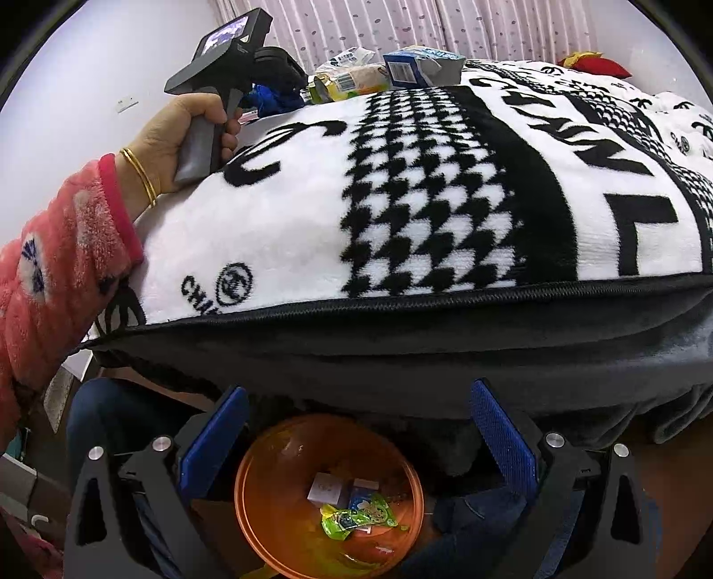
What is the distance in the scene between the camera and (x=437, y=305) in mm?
102

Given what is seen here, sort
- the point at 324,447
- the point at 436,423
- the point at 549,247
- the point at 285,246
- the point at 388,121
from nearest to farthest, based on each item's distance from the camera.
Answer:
the point at 549,247 < the point at 285,246 < the point at 388,121 < the point at 436,423 < the point at 324,447

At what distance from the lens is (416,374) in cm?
14.4

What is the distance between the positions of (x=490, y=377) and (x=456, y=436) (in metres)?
0.104

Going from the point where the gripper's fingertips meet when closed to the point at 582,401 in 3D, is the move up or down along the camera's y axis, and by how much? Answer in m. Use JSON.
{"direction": "down", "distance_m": 0.032}

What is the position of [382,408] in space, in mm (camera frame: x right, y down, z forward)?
(19, 80, 209)

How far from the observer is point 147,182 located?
0.470 feet

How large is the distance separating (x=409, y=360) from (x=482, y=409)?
46mm

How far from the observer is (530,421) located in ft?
0.240

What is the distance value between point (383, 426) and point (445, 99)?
12.76 inches

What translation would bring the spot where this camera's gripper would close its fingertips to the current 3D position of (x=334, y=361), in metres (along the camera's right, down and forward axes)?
(-0.015, -0.007, 0.022)

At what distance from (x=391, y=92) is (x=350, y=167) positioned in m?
0.169

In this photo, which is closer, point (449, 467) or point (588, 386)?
point (588, 386)

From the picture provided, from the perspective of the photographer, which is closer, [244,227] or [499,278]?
[499,278]

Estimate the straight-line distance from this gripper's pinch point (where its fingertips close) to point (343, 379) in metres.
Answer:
0.044

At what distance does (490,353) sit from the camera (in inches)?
4.66

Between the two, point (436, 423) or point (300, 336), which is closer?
point (300, 336)

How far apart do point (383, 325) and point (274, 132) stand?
19.6 cm

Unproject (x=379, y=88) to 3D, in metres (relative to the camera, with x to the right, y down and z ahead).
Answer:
(0.026, -0.278, 0.261)

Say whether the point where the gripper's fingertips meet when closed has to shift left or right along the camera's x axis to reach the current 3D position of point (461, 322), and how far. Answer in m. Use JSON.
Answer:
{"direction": "right", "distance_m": 0.041}

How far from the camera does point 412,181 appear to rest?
11.4cm

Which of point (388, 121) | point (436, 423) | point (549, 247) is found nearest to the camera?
point (549, 247)

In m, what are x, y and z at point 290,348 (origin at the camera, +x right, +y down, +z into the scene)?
(-0.034, 0.020, 0.134)

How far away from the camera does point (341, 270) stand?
0.382 feet

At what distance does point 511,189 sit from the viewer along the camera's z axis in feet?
0.322

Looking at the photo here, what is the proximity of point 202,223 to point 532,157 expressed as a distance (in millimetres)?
194

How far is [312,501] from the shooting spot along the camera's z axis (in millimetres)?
349
